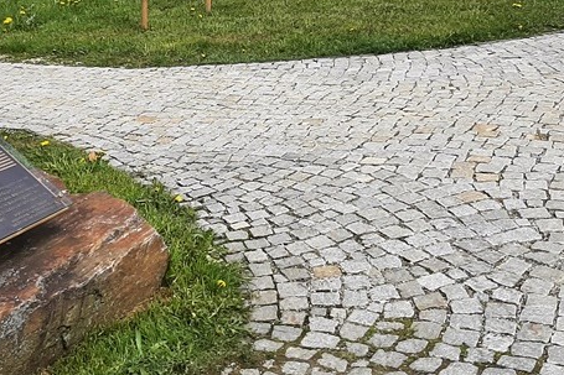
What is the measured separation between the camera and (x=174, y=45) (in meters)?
9.94

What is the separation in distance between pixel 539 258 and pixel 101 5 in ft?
31.1

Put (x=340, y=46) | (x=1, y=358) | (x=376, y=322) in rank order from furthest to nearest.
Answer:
(x=340, y=46) > (x=376, y=322) > (x=1, y=358)

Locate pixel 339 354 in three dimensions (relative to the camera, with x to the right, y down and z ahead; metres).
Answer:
(0.27, 0.81, 4.09)

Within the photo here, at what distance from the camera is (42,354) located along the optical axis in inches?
146

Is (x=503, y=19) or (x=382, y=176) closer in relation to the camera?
(x=382, y=176)

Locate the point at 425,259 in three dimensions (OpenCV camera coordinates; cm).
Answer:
(83, 41, 491)

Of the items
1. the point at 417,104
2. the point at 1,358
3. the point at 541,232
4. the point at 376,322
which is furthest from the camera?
the point at 417,104

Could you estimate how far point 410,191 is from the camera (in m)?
5.80

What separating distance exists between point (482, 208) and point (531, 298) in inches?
44.1

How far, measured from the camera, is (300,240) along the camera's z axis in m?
5.18

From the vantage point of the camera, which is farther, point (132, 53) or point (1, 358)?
point (132, 53)

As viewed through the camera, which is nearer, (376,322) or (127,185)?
(376,322)

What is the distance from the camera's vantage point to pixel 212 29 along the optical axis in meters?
10.7

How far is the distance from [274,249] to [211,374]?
127 cm

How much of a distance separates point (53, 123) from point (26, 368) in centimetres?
411

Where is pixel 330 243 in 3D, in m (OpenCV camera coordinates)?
(0.29, 0.34, 5.13)

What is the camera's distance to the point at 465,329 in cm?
425

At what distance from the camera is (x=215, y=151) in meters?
6.65

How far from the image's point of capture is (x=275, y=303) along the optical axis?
14.8ft

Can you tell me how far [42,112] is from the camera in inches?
303

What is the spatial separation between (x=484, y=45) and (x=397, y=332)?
622 centimetres

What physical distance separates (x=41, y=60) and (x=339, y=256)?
6.24m
